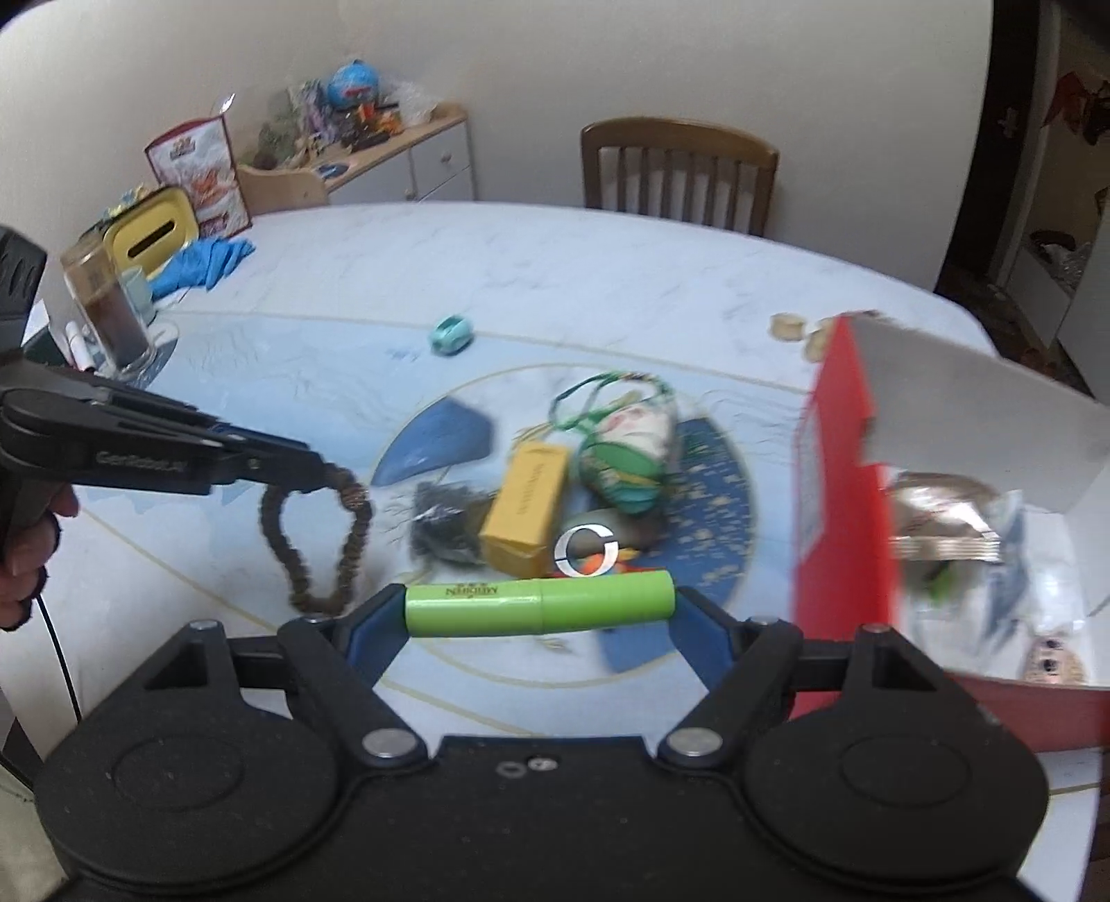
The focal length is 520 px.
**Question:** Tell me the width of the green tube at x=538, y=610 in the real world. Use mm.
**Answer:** 15 mm.

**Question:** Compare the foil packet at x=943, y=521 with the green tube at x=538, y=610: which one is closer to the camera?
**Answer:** The green tube.

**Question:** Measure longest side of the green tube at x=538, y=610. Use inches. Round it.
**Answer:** 3 in.

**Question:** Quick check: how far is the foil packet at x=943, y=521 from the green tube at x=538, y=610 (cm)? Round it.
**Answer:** 24 cm.

